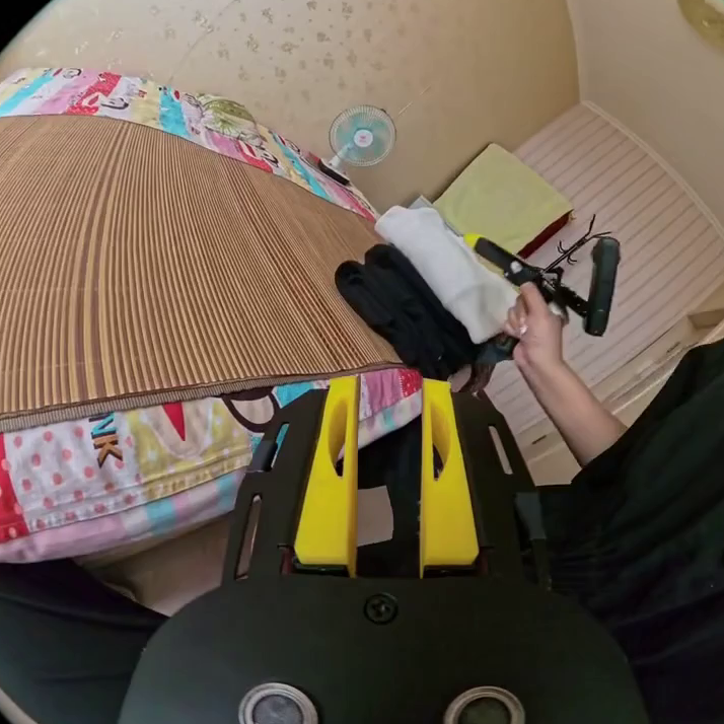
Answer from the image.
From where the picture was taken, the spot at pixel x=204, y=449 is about 31 centimetres away.
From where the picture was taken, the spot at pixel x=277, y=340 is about 50 centimetres away.
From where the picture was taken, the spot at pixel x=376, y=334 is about 75 centimetres away.
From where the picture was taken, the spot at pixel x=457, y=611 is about 4 centimetres away.
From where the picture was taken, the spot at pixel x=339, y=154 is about 175 centimetres away.
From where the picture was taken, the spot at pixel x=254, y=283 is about 55 centimetres away.
